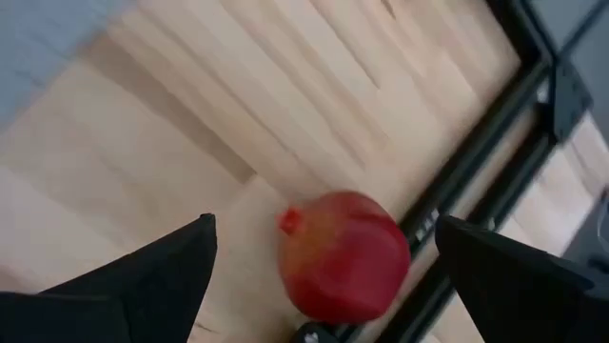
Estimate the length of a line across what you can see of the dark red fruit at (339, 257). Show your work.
Physical span ≈ 7.7 cm
Endpoints: (279, 257), (409, 257)
Span in pixels = 409 − 279 = 130 px
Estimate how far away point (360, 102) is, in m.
0.239
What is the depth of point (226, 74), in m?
0.205
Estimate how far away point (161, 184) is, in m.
0.196
